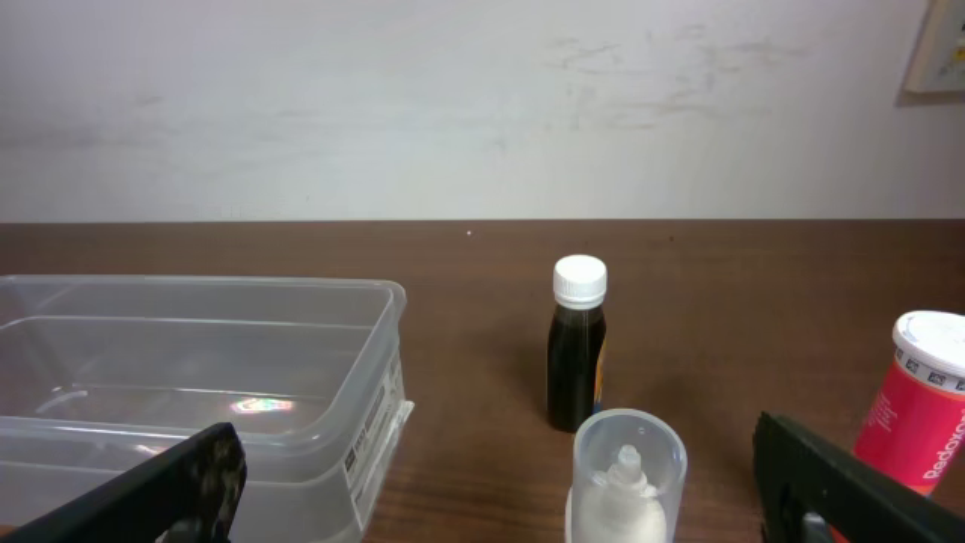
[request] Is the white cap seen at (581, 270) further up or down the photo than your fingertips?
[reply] Up.
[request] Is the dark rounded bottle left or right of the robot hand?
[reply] Right.
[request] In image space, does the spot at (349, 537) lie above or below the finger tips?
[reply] Below.
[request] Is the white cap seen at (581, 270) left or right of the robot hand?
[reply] Right.
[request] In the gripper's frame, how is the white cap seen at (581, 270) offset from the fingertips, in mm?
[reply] Right: 58 millimetres, down: 46 millimetres and forward: 184 millimetres.
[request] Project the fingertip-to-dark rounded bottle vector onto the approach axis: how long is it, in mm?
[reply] 174 millimetres.
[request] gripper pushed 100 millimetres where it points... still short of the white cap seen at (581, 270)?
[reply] Yes.
